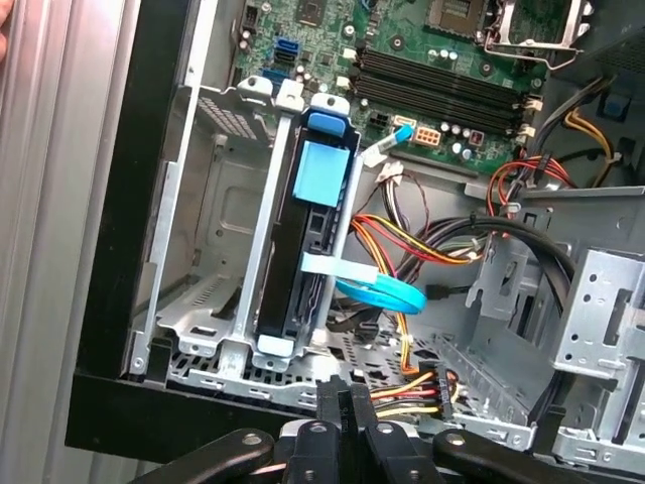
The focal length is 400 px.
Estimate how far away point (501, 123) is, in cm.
32.2
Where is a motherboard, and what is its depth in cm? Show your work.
Pixel: (408, 63)
Edges: (238, 44), (539, 94)
Size in pixels = √((539 − 238)² + (94 − 44)²) = 305 px
Actual size ≈ 24.5 cm
Distance = focal length × actual size / size in pixels = 400 × 24.5 / 305 = 32.1 cm
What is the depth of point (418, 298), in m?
0.190
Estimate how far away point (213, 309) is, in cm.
23.2
